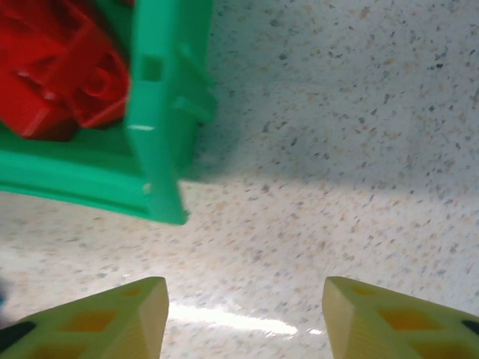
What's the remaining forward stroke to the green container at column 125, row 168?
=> Still 4.6 cm.
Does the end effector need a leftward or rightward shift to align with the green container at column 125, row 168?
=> I'd say left.
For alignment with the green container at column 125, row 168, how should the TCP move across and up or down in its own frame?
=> Move 5.1 cm to the left and 2.2 cm up.
